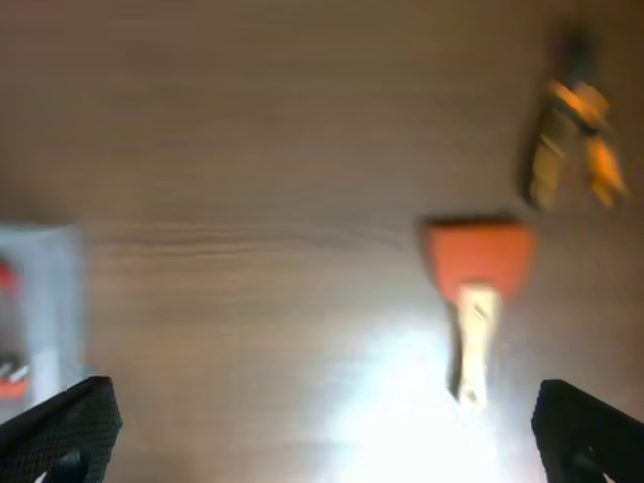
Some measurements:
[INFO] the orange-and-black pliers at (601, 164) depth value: 16 in
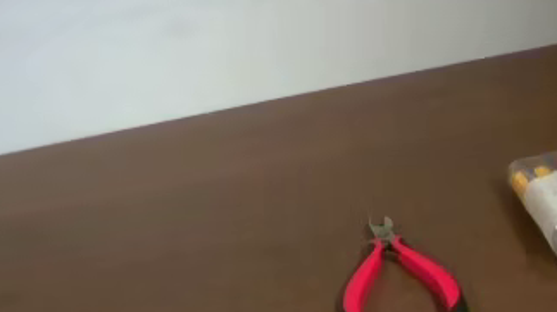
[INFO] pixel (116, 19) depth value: 23 in
